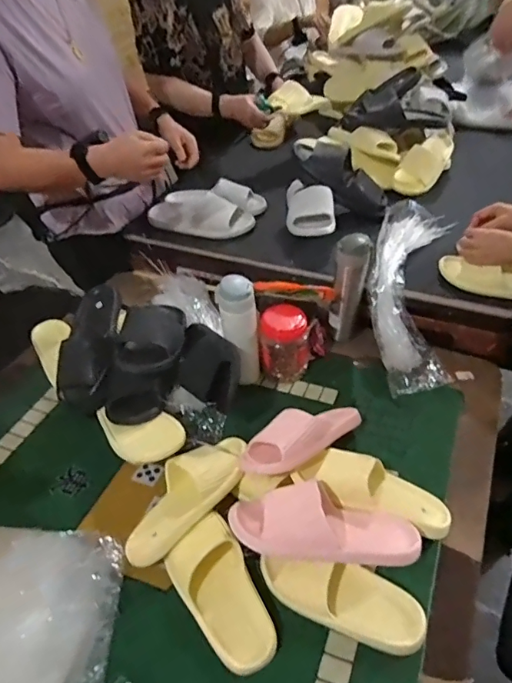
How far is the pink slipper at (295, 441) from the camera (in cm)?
76.5
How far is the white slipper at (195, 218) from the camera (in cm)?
115.0
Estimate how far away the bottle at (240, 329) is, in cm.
87.5
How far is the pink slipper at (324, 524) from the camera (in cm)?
65.0
